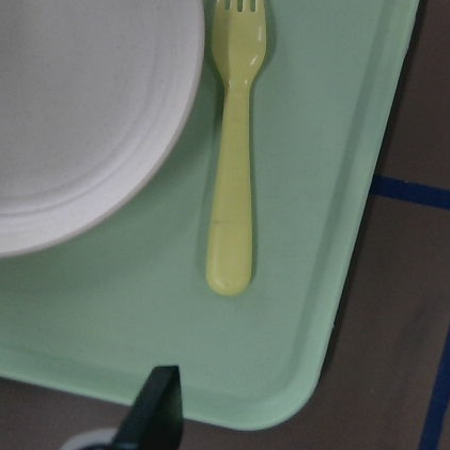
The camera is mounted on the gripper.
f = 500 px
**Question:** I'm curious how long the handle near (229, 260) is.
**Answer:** About 9.9 cm

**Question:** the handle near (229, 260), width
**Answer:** About 1.7 cm

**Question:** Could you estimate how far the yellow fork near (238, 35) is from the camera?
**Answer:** About 23.4 cm

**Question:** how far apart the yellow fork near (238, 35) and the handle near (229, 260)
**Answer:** About 10.6 cm

